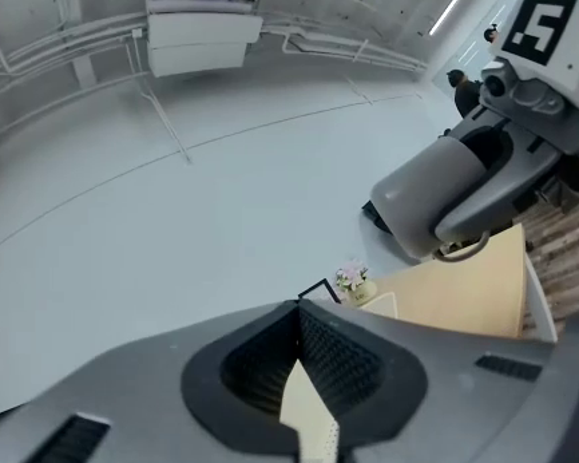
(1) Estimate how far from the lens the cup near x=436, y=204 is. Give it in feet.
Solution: 0.5
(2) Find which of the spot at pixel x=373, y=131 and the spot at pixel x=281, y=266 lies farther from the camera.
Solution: spot at pixel x=373, y=131
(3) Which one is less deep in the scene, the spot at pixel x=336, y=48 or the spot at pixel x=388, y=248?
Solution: spot at pixel x=388, y=248
